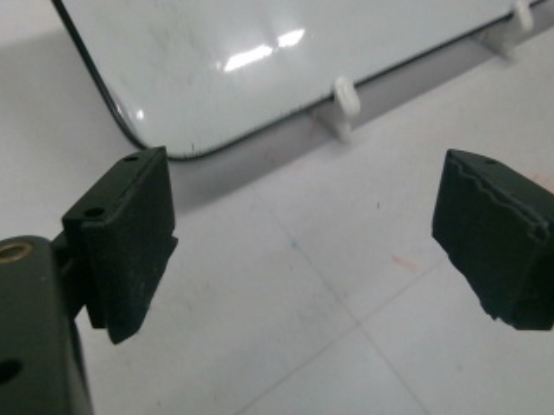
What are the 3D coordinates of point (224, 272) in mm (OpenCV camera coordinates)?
(-26, 32, 185)

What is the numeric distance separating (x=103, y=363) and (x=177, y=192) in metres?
0.092

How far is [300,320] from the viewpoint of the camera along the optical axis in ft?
0.570

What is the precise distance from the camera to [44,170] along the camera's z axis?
21.3cm

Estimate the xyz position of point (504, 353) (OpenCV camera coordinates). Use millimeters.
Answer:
(105, 67, 170)

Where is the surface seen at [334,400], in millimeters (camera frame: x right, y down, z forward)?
(24, 81, 156)

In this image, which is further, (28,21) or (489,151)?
(28,21)

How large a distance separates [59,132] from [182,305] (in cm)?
13.8

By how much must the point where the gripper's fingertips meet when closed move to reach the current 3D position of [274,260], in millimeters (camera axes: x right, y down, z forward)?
(-8, 31, 82)

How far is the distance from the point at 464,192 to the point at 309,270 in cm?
10.6

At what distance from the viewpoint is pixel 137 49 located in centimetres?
17.1

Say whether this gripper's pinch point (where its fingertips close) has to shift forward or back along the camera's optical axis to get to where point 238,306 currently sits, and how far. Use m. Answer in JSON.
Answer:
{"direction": "forward", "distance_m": 0.068}

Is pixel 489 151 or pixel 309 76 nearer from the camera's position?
pixel 309 76

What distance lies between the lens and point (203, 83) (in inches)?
7.24

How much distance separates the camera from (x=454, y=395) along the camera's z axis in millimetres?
159

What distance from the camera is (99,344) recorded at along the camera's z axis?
0.536 feet

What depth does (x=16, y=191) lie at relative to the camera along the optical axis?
20.5cm

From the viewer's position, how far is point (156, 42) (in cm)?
17.5

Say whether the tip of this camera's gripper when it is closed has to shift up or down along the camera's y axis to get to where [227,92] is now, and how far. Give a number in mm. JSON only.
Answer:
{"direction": "up", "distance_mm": 53}

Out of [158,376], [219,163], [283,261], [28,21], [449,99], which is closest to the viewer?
[158,376]

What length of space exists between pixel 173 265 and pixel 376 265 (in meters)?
0.102

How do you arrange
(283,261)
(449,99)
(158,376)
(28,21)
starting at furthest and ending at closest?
(28,21)
(449,99)
(283,261)
(158,376)

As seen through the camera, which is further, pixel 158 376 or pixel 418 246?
pixel 418 246

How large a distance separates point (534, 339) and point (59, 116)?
0.952ft

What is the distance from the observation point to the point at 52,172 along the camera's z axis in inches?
8.39

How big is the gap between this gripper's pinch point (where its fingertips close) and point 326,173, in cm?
11.7

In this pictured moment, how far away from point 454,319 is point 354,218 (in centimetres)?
6.9
